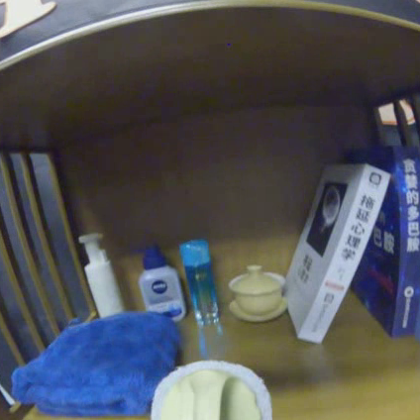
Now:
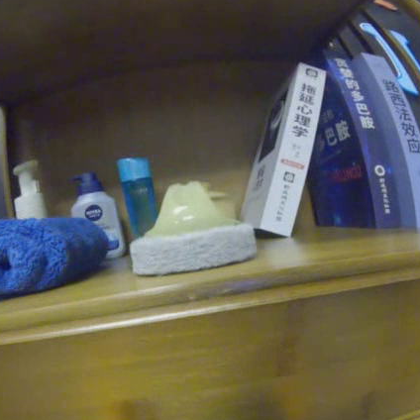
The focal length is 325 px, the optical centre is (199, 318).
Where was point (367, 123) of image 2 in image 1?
[413, 245]
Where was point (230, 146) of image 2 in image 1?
[283, 210]
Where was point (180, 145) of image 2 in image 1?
[235, 207]
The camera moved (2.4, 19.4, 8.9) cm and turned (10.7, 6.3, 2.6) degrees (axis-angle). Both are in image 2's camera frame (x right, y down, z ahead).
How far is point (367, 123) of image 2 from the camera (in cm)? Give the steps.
In image 1: (413, 245)
Lens distortion: too large to triangulate
Depth by eye ≈ 25.0 cm
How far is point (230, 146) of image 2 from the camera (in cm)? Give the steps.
In image 1: (283, 210)
Lens distortion: too large to triangulate
Depth by eye ≈ 43.2 cm
